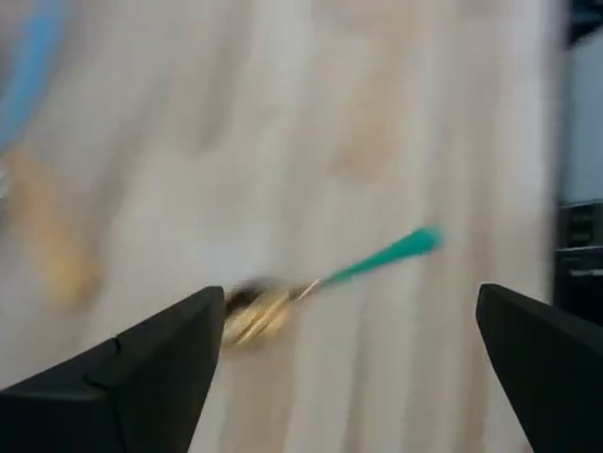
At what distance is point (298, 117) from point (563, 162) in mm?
283

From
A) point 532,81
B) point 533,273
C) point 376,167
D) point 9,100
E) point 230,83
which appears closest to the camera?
point 9,100

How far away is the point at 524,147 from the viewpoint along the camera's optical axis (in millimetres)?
391

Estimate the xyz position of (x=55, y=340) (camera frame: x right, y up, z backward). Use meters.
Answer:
(-0.146, -0.068, -0.245)

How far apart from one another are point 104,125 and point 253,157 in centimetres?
10.1

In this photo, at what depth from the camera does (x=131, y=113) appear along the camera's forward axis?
0.282 m

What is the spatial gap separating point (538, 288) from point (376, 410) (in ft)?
0.634

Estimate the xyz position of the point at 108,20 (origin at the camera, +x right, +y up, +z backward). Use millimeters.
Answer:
(-135, 144, -288)

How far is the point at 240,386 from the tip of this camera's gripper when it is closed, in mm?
193

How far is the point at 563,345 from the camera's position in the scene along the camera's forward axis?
73 millimetres

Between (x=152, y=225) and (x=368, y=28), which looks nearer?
(x=152, y=225)

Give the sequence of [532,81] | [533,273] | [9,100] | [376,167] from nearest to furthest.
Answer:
[9,100] → [376,167] → [533,273] → [532,81]

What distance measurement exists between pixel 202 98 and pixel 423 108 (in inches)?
7.56

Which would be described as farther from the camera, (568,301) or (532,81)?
(532,81)

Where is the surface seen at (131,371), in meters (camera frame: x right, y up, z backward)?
(-0.027, -0.023, -0.065)

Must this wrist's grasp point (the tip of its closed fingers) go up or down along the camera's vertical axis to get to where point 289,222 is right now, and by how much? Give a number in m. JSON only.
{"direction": "up", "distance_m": 0.023}

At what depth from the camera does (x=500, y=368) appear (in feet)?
0.309

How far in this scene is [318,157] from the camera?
320mm

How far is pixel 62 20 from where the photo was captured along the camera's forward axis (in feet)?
0.913

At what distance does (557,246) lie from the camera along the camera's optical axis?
37.0 cm

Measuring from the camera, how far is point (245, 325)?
274 millimetres

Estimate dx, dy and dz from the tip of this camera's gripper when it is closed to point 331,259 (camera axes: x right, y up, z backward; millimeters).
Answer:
(9, -5, -199)

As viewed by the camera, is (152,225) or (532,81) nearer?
(152,225)

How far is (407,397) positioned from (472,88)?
285 mm

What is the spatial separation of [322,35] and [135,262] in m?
0.234

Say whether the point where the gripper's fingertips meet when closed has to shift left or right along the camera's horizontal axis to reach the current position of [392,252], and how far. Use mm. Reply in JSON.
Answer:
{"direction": "right", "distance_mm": 60}

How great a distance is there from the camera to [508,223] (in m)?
0.368
